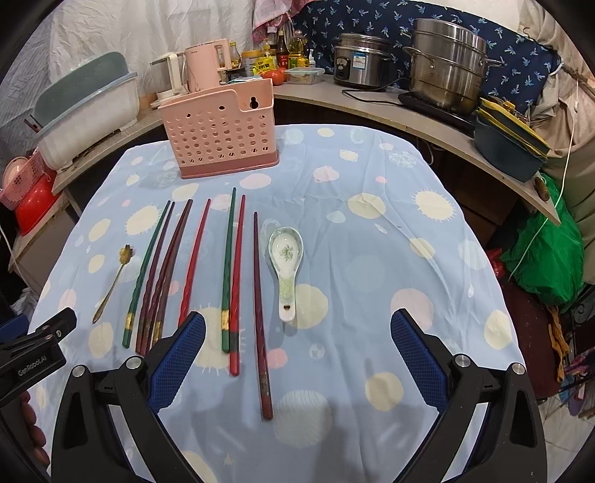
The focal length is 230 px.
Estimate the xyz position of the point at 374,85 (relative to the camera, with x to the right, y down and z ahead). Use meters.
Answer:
(0.312, -0.682, 0.742)

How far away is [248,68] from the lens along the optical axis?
837 millimetres

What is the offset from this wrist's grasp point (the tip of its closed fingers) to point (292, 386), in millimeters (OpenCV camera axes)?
(-6, 74, 34)

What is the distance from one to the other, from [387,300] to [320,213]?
137 millimetres

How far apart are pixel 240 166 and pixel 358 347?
328 mm

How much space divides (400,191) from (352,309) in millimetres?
205

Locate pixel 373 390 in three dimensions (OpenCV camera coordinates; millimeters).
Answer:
(60, 114, 156)

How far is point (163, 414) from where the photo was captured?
13.7 cm

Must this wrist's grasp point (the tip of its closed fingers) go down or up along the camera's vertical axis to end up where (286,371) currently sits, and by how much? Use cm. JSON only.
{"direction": "down", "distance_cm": 6.4}

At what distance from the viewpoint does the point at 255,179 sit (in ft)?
1.14

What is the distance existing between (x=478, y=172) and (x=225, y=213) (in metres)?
0.66

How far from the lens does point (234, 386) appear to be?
16.3 centimetres

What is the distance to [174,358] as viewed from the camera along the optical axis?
0.08 meters

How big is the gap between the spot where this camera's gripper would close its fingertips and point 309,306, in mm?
84

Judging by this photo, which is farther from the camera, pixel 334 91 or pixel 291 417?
pixel 334 91

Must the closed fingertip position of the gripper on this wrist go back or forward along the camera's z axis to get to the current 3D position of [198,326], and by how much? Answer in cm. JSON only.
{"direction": "back", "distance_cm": 2.8}

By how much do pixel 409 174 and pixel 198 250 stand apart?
0.34 m

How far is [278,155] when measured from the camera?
389 millimetres

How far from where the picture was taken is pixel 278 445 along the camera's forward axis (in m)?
0.13

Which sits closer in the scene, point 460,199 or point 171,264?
point 171,264

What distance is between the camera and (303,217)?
28.5 cm

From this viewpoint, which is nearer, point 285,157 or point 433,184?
point 433,184

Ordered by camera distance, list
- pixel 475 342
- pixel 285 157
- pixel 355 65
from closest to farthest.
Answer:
pixel 475 342 < pixel 285 157 < pixel 355 65

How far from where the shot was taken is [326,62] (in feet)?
3.40

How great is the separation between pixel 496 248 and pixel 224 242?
841 millimetres

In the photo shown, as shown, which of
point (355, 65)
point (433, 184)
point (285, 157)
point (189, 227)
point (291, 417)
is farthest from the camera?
point (355, 65)

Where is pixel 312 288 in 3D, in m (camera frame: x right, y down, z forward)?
(0.013, 0.038, 0.223)
